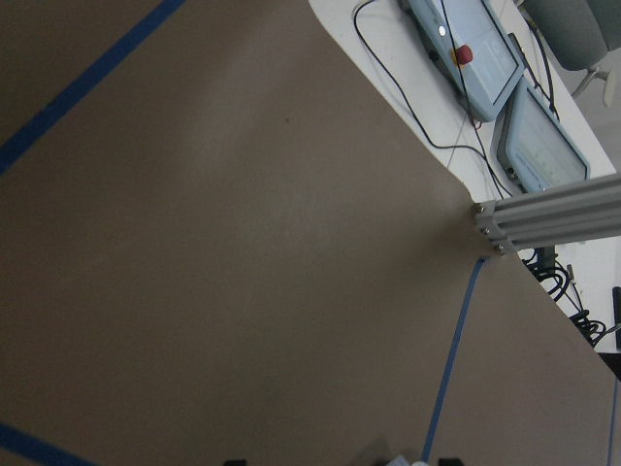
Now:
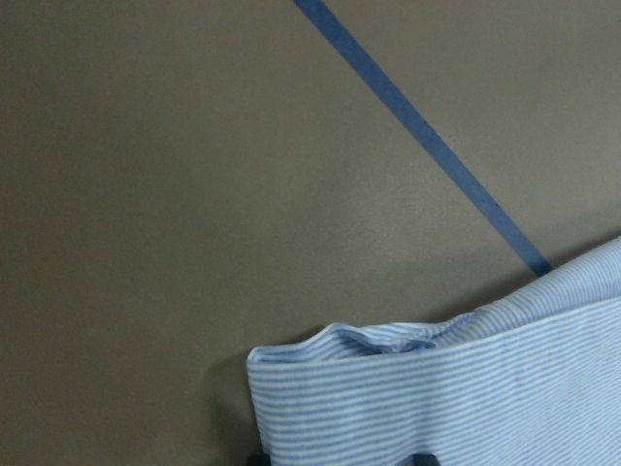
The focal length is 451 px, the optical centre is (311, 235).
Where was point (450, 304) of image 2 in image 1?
out of view
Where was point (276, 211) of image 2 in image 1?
out of view
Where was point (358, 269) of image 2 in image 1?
out of view
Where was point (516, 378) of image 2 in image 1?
out of view
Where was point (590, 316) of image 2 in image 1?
out of view
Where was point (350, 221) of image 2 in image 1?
out of view
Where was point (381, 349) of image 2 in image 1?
out of view
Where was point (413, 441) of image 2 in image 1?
out of view
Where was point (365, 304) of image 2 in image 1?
out of view
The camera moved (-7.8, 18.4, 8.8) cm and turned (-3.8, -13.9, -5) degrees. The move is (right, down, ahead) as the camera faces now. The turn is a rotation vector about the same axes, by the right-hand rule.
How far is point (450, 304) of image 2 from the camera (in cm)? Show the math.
In image 1: out of view, so can't triangulate
Depth: about 19.5 cm
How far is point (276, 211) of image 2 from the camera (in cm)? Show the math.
In image 1: out of view, so can't triangulate
Depth: about 16.2 cm
